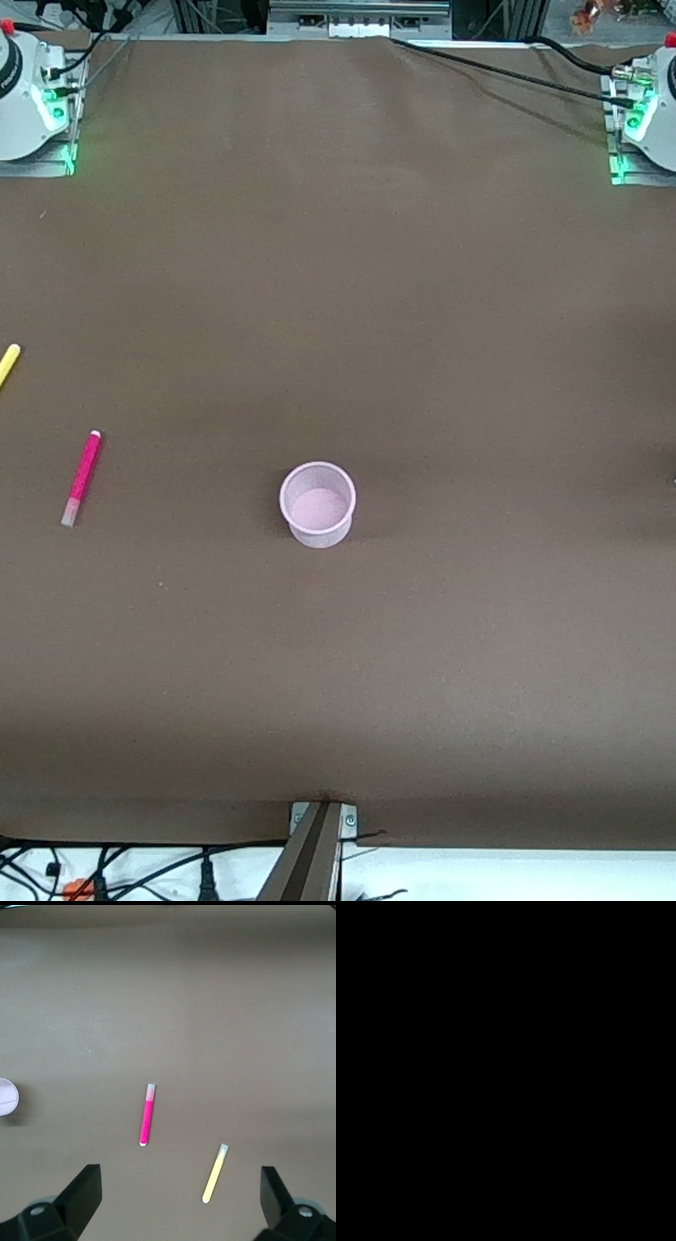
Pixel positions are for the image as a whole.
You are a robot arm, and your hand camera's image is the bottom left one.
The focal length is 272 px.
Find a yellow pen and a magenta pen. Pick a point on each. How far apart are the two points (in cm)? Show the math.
Yellow pen: pixel (215, 1174), depth ≈ 58.1 cm
Magenta pen: pixel (147, 1114), depth ≈ 57.4 cm
Difference across the image ≈ 19.4 cm
Depth difference = 58.1 − 57.4 = 0.7 cm
Distance = √(difference across the image² + depth difference²) = √(19.4² + 0.7²) = 19.4 cm
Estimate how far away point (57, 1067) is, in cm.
57.7
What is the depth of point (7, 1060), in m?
0.577
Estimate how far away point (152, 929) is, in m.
0.565
